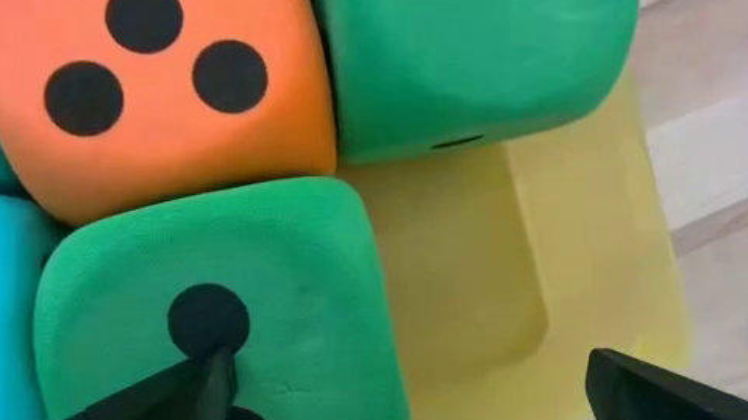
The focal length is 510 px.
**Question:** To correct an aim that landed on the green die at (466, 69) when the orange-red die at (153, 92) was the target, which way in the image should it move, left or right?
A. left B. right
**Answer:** A

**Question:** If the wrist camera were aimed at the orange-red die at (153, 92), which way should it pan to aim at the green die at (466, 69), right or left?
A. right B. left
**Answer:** A

